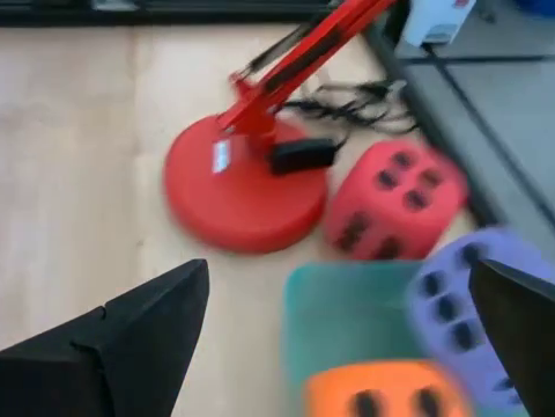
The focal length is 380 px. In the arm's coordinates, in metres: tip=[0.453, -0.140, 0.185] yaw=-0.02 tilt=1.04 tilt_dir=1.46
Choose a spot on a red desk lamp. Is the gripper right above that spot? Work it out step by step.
Red desk lamp: at (239, 190)
Spot straight below the gripper: (281, 405)
Error right in the picture ≈ -0.044 m
Error up in the picture ≈ 0.150 m
Picture right, in the arm's axes = (cos(yaw), sin(yaw)) = (cos(-0.02), sin(-0.02)) = (1.000, -0.020)
Picture up, in the arm's axes = (-sin(yaw), cos(yaw)) = (0.020, 1.000)
Move = error right × picture right + error up × picture up = -0.044 × (1.000, -0.020) + 0.150 × (0.020, 1.000) = (-0.041, 0.151) m
New position = tip + move = (0.453, -0.140) + (-0.041, 0.151) = (0.412, 0.011) m
Distance to move = √((-0.041)² + 0.151²) = 0.156 m
Lined up (within 0.02 m)? 0.156 ≥ 0.02, so no
